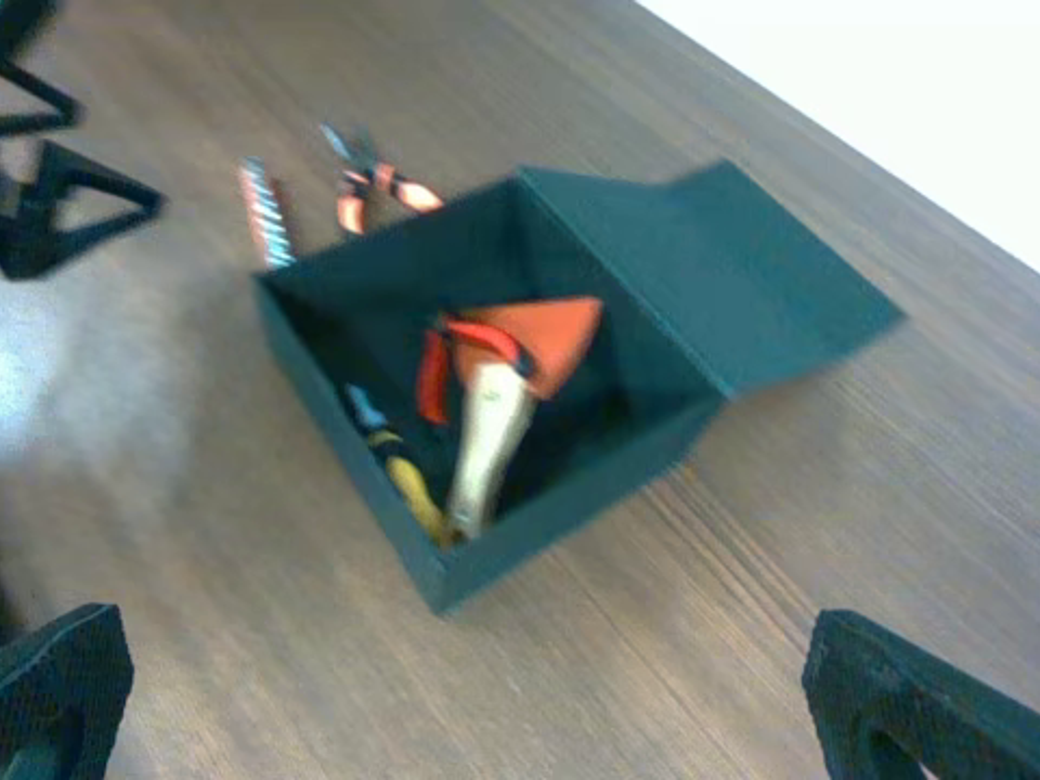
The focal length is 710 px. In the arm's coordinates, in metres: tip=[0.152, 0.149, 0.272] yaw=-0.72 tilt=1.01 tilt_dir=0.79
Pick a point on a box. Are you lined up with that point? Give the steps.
Box: at (739, 304)
Going straight down, the gripper lands: below the image
Offset right in the image ≈ 0.210 m
Offset up in the image ≈ 0.285 m
Image right, in the arm's axes = (cos(yaw), sin(yaw)) = (cos(-0.72), sin(-0.72)) = (0.752, -0.659)
Image up, in the arm's axes = (-sin(yaw), cos(yaw)) = (0.659, 0.752)
Move = offset right × image right + offset up × image up = 0.210 × (0.752, -0.659) + 0.285 × (0.659, 0.752) = (0.346, 0.076) m
Goal = tip + move = (0.152, 0.149) + (0.346, 0.076) = (0.498, 0.225) m
Distance to move = √(0.346² + 0.076²) = 0.354 m
Lined up (within 0.02 m)? 0.354 ≥ 0.02, so no
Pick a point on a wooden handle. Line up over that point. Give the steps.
Wooden handle: at (499, 408)
Going straight down, the gripper lands: below the image
Offset right in the image ≈ 0.045 m
Offset up in the image ≈ 0.193 m
Image right, in the arm's axes = (cos(yaw), sin(yaw)) = (cos(-0.72), sin(-0.72)) = (0.752, -0.659)
Image up, in the arm's axes = (-sin(yaw), cos(yaw)) = (0.659, 0.752)
Move = offset right × image right + offset up × image up = 0.045 × (0.752, -0.659) + 0.193 × (0.659, 0.752) = (0.161, 0.115) m
Goal = tip + move = (0.152, 0.149) + (0.161, 0.115) = (0.313, 0.264) m
Distance to move = √(0.161² + 0.115²) = 0.198 m
Lined up already (within 0.02 m)? 0.198 ≥ 0.02, so no
